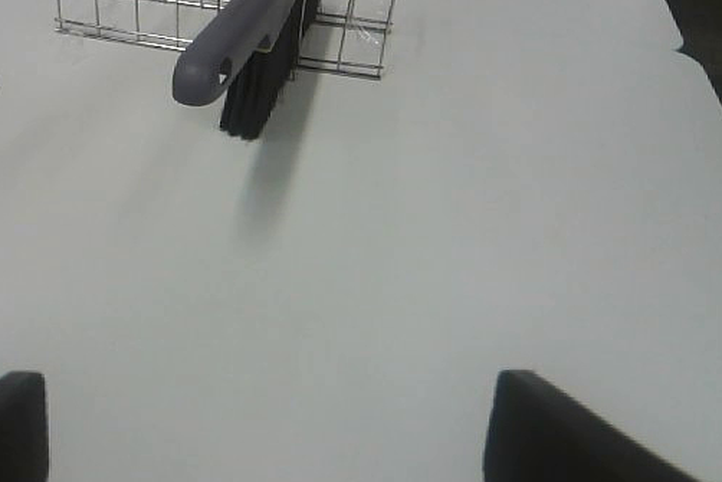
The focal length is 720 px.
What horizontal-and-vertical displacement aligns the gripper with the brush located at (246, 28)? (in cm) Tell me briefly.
Approximately 1 cm to the left and 3 cm up.

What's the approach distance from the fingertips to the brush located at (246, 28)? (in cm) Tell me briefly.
36 cm more.

